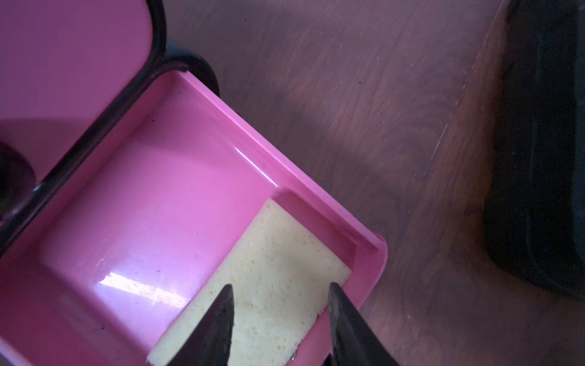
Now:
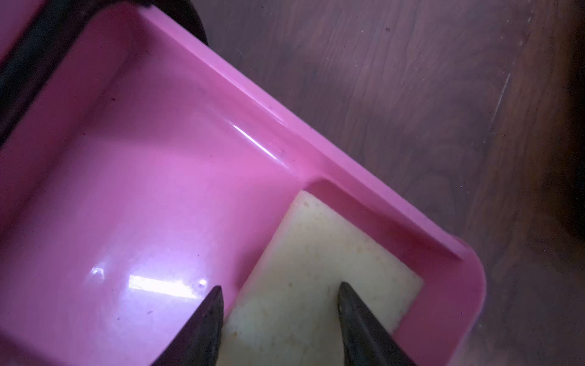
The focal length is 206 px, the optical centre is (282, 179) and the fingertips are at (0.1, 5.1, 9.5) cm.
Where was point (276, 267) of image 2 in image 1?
[244, 248]
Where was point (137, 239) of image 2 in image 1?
[157, 217]
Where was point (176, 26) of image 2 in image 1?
[200, 83]
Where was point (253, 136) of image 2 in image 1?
[244, 153]
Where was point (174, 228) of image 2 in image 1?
[183, 212]
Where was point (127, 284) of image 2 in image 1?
[145, 249]
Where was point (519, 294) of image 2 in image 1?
[440, 294]
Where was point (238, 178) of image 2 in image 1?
[231, 182]
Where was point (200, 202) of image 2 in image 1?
[201, 196]
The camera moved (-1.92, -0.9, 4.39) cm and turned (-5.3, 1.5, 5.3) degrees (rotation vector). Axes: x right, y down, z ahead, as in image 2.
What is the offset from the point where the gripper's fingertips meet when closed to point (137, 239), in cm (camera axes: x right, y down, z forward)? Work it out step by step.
Same point in image 1: (157, 217)
Lens distortion: small
Without the rotation = (157, 217) rotated by (5.3, -1.5, -5.3) degrees = (155, 210)
Shift in y = 210 - 239 = -29 px
Pixels from centre = 210 - 179 = 31 px
Depth = (focal length * move down - pixels from centre * move ahead) / shift = (206 * (-0.9) - 31 * 4.39) / (-29) = (-185.4 - 136.09) / (-29) = -321.49 / (-29) = 11.1 cm
Right of the camera ~ -7.8 cm
Down from the camera ~ 3.0 cm
Offset = (right, down, depth) - fingertips = (-7.8, 3.0, 11.1) - (0.1, 5.1, 9.5) = (-7.9, -2.1, 1.6) cm
Between the fingers? no
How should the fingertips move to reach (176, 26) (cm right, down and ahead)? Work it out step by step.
Same point in image 1: (200, 83)
Lens distortion: small
Without the rotation = (200, 83) rotated by (5.3, -1.5, -5.3) degrees = (180, 66)
Shift in y = 66 - 26 = 40 px
Pixels from centre = 66 - 179 = -113 px
Depth = (focal length * move down - pixels from centre * move ahead) / shift = (206 * (-0.9) - (-113) * 4.39) / 40 = (-185.4 - (-496.07)) / 40 = 310.67 / 40 = 7.8 cm
Right of the camera ~ -4.0 cm
Down from the camera ~ -5.4 cm
Offset = (right, down, depth) - fingertips = (-4.0, -5.4, 7.8) - (0.1, 5.1, 9.5) = (-4.1, -10.5, -1.7) cm
Between the fingers? no
